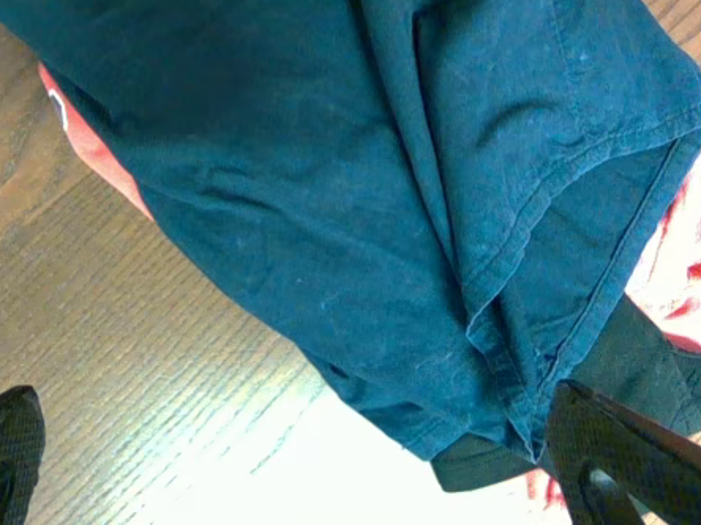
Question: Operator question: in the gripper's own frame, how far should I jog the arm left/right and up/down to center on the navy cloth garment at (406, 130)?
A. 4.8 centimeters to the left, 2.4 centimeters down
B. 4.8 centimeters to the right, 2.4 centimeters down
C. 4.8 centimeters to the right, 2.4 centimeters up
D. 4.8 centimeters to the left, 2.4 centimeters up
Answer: C.

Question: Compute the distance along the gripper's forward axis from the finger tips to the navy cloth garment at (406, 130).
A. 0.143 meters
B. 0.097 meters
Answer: A.

